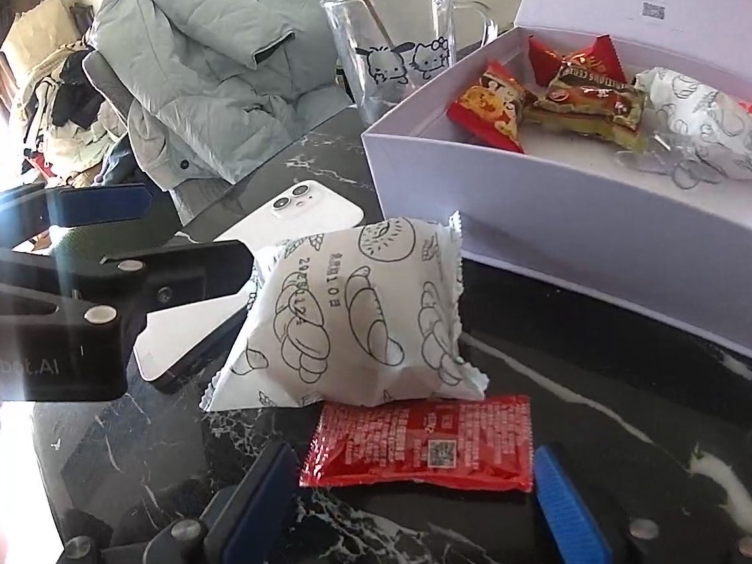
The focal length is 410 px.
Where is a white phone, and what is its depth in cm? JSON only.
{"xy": [177, 339], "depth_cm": 18.1}
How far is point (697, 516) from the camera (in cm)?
10.4
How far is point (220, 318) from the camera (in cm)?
18.2
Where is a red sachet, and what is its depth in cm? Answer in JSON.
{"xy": [448, 443], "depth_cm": 12.8}
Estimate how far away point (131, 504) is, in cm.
14.1
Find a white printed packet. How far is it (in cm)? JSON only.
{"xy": [352, 313], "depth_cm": 12.5}
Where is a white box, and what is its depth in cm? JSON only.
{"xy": [747, 266], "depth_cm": 10.3}
